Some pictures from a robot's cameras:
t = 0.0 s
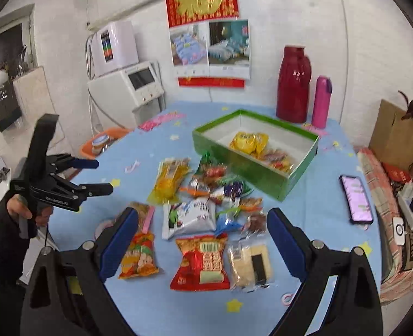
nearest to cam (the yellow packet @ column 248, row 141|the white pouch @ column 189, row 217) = The white pouch.
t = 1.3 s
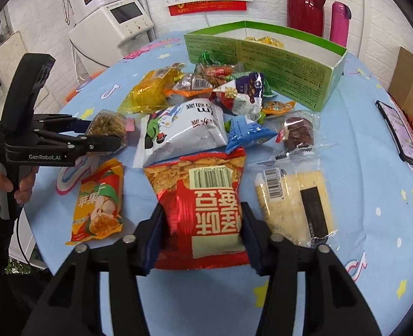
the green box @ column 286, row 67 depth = 173 millimetres.
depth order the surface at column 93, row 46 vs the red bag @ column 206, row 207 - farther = The surface at column 93, row 46.
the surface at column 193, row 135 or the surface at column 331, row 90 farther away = The surface at column 331, row 90.
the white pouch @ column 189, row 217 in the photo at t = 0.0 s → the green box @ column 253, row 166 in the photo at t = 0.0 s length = 156 millimetres.
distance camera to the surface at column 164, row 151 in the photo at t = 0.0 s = 509 millimetres.
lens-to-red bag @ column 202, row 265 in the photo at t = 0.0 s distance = 203 millimetres.
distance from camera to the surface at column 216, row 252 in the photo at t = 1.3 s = 97 millimetres.
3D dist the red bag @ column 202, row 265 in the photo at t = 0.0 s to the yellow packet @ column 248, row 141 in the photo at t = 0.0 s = 312 millimetres.
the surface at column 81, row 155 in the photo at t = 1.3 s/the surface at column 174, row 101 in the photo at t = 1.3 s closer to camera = The surface at column 81, row 155 in the photo at t = 1.3 s.
